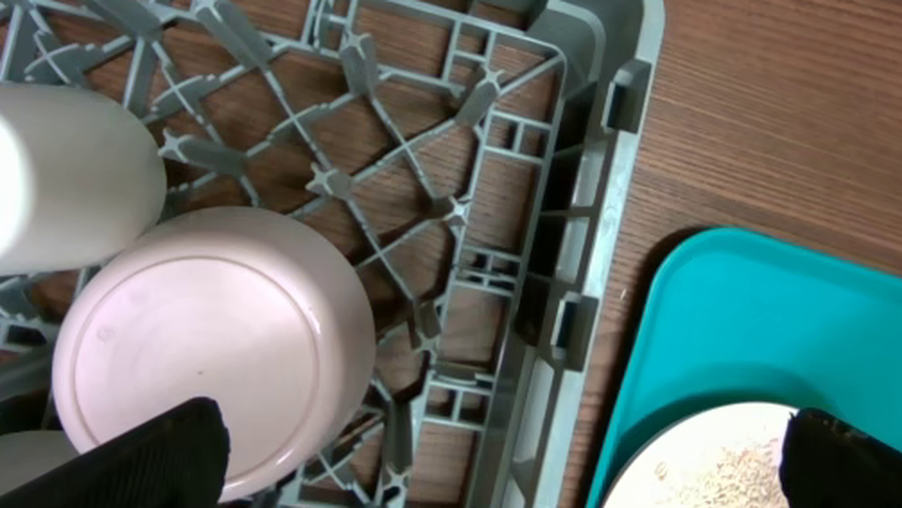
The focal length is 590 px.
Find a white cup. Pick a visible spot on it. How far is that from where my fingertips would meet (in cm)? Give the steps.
Where the fingertips would meet: at (500, 432), depth ≈ 9.5 cm
White cup: at (49, 178), depth ≈ 17.7 cm
Ahead = object depth - fingertip depth = 17.7 - 9.5 = 8.2 cm
Right of the fingertips ≈ -14.0 cm
Down from the fingertips ≈ -4.8 cm
Straight-line distance = sqrt(ahead^2 + right^2 + down^2) = sqrt(8.2^2 + (-14.0)^2 + (-4.8)^2) = 16.9 cm
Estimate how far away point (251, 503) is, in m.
0.274
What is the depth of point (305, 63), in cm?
29.3
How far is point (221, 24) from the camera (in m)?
0.214
